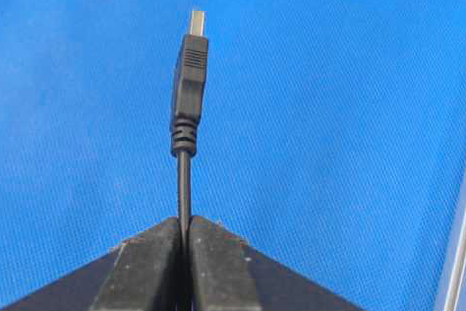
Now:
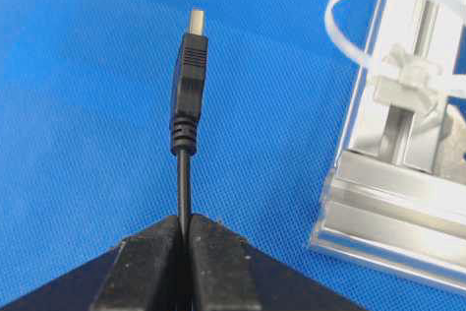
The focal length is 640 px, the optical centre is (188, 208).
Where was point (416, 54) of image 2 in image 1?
out of view
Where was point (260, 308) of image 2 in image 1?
on the gripper
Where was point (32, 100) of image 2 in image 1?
out of view
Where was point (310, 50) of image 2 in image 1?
out of view
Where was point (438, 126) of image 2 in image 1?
out of view
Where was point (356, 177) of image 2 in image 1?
out of view
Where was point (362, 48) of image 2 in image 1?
out of view
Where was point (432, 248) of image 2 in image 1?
out of view
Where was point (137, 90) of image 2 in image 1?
out of view
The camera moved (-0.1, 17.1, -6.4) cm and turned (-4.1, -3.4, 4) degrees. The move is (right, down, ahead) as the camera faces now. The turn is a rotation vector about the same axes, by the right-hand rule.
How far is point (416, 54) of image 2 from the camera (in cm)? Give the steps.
Same point in image 1: out of view, so can't triangulate
Depth ≈ 22.4 cm
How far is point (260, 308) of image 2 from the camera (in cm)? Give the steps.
Same point in image 1: it moves with the camera, so can't triangulate
Depth ≈ 8.6 cm
